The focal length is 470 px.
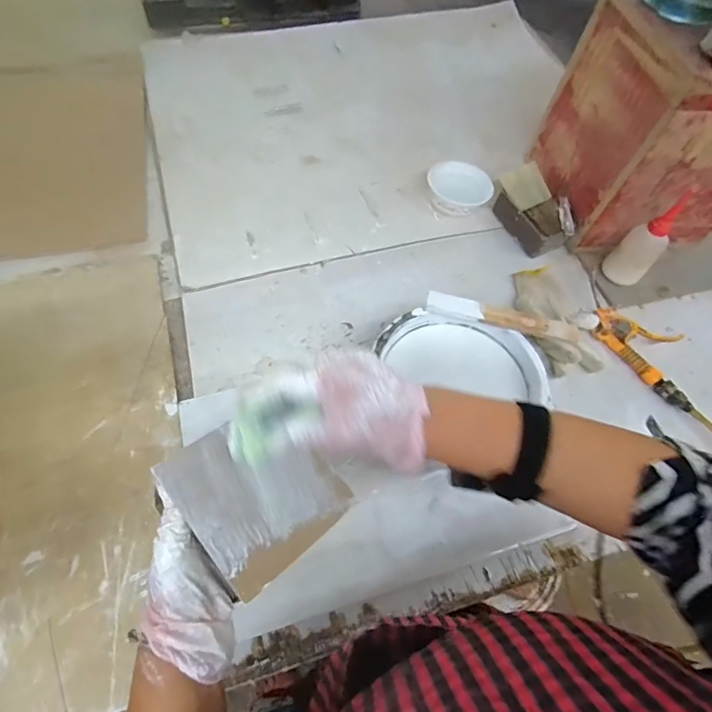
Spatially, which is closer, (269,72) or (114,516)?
(114,516)

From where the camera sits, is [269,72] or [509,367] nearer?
[509,367]

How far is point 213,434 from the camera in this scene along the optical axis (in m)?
0.351

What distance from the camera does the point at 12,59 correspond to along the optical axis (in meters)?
1.878

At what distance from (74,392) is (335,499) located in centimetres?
46.3

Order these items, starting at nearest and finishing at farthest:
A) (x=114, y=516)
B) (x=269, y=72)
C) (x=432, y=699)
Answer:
(x=432, y=699) < (x=114, y=516) < (x=269, y=72)

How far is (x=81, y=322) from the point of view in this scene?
26.89 inches

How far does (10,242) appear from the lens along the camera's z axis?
821 mm

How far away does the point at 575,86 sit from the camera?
0.753 m

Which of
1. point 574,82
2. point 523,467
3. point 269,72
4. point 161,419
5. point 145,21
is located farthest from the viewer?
point 145,21

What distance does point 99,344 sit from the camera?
0.671m

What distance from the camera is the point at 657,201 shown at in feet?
2.348

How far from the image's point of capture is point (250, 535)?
329 mm

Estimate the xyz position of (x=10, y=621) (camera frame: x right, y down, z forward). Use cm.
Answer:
(-37.8, 28.9, 51.8)

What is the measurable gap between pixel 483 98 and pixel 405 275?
0.484m

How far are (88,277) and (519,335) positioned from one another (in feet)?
2.130

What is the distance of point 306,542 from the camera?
13.40 inches

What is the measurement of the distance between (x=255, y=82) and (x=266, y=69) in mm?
53

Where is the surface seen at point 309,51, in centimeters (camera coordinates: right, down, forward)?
(-10.8, -70.4, 106.9)

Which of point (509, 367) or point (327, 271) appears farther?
point (327, 271)

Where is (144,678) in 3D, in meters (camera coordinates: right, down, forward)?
(-0.136, 0.207, 0.308)

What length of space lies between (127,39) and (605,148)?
2270mm

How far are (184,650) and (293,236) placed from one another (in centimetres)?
61.7
